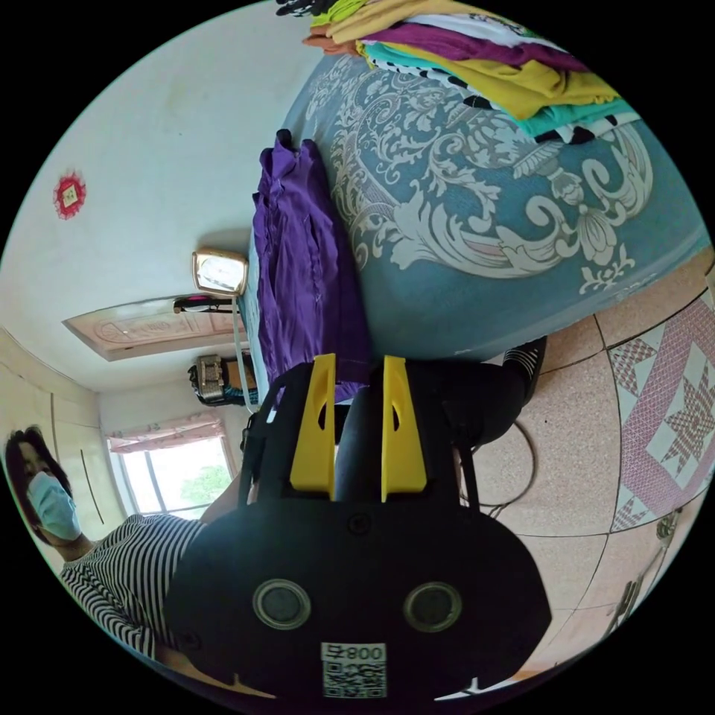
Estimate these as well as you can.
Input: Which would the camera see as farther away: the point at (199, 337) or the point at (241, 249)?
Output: point at (199, 337)
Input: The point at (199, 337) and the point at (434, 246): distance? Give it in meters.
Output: 2.894
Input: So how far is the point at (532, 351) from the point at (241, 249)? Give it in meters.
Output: 1.615
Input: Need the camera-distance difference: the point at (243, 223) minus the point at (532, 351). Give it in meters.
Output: 0.479
